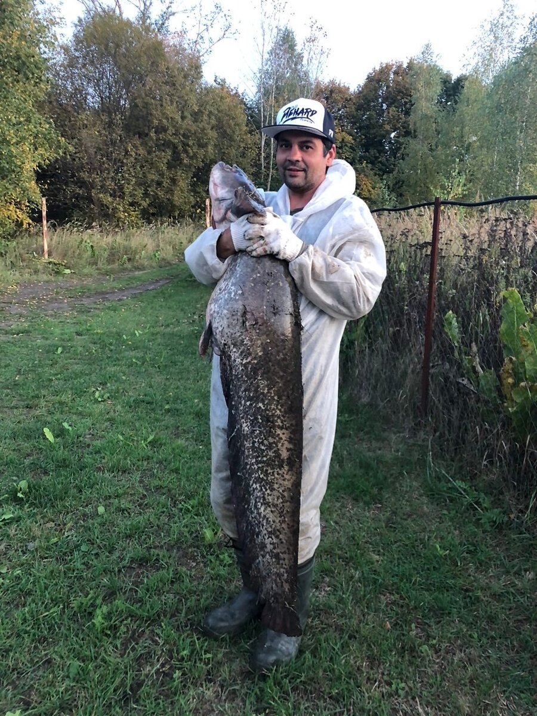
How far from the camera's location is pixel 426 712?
6.70ft

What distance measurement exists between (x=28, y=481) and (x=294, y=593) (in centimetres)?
250

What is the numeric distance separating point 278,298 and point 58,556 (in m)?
2.15

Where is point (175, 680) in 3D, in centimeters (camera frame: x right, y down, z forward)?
(-40, 137, 212)

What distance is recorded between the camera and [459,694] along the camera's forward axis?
2.12 metres

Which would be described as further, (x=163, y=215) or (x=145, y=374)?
(x=163, y=215)

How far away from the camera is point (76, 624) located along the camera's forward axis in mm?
2412

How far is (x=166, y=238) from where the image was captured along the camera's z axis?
19.0 meters

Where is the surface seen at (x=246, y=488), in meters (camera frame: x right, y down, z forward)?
(-0.09, 0.51, 1.94)

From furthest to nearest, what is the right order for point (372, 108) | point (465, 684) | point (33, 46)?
point (372, 108) → point (33, 46) → point (465, 684)

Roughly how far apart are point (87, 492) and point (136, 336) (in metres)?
4.78

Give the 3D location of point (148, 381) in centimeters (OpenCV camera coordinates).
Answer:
(-142, 28, 591)

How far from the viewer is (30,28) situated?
1333cm

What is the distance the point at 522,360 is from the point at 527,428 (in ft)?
1.52

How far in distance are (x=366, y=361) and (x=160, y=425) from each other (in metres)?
2.17

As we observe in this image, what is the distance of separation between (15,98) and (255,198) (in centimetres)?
1448

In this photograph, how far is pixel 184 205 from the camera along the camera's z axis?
24.3 m

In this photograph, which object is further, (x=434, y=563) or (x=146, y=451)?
(x=146, y=451)

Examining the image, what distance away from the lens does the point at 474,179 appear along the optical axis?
24.8m

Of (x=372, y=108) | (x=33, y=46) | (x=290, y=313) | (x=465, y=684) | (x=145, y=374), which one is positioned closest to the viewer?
(x=290, y=313)

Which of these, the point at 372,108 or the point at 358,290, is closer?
the point at 358,290

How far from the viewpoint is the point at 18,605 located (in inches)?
99.2

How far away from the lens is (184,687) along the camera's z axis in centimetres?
211
